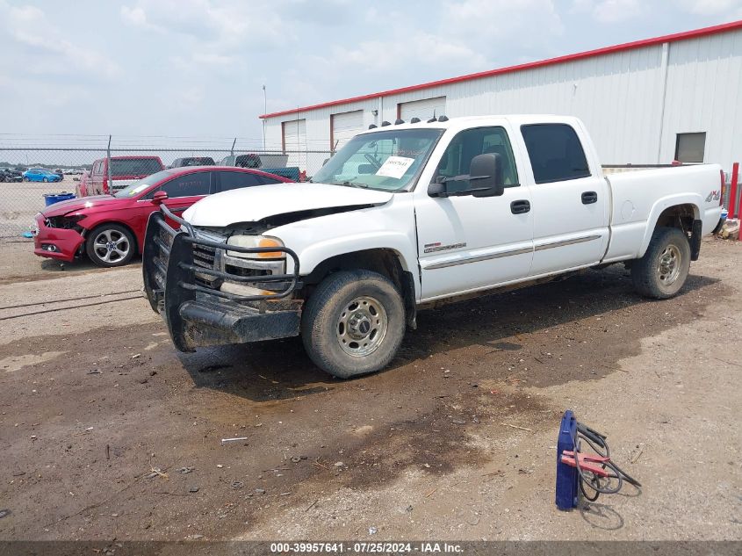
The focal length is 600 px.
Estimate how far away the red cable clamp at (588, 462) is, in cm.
299.8
